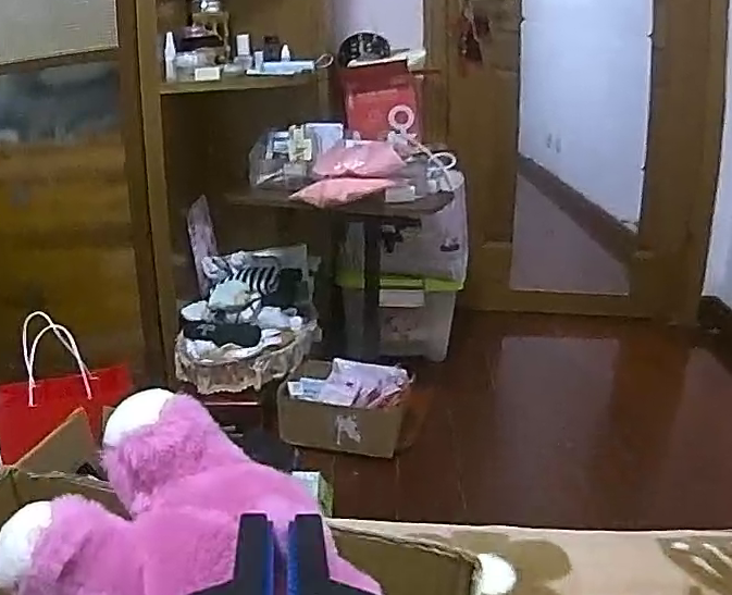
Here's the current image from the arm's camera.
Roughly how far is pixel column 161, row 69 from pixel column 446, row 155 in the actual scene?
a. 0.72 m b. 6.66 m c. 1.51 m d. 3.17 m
a
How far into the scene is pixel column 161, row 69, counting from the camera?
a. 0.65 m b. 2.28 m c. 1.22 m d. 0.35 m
c
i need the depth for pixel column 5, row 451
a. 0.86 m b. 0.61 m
a
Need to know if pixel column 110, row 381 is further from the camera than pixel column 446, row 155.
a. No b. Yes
a
